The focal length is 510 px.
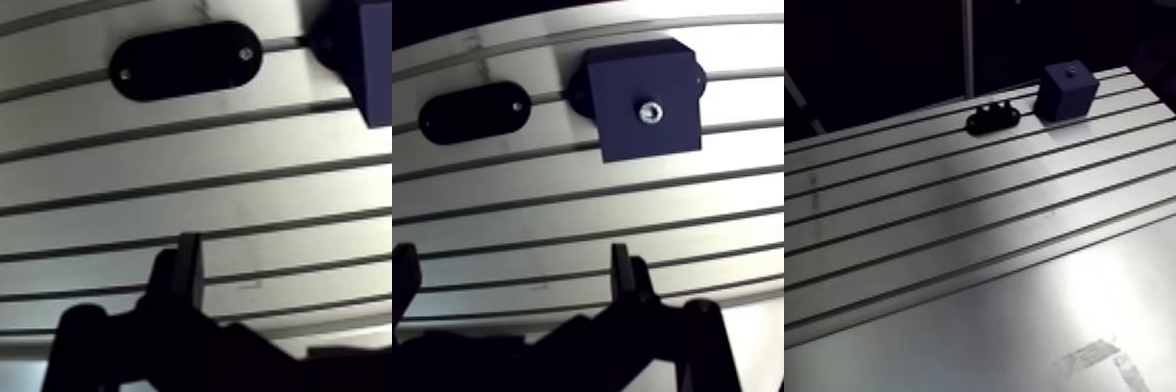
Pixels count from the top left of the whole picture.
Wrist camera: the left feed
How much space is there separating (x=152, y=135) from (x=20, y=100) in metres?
0.104

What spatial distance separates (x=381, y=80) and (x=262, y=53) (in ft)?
0.292

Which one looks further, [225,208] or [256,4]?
[225,208]

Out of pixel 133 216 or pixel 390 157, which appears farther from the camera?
pixel 133 216

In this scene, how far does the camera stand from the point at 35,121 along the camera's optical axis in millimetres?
372

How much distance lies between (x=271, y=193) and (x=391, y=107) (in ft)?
0.459

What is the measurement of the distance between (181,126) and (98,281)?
172 millimetres

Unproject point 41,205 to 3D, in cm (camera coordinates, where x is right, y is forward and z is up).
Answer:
(-13.1, 42.0, -0.8)

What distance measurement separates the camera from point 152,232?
42.2 centimetres

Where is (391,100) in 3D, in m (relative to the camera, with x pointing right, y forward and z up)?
(0.111, 0.271, 0.054)

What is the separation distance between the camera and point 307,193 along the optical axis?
0.392 m

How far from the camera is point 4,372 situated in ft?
1.748

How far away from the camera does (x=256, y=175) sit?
0.392m

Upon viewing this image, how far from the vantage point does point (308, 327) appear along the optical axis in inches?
18.79

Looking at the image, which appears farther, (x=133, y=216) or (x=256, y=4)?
(x=133, y=216)

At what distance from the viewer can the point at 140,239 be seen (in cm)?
43.3

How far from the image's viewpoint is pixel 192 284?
136 millimetres

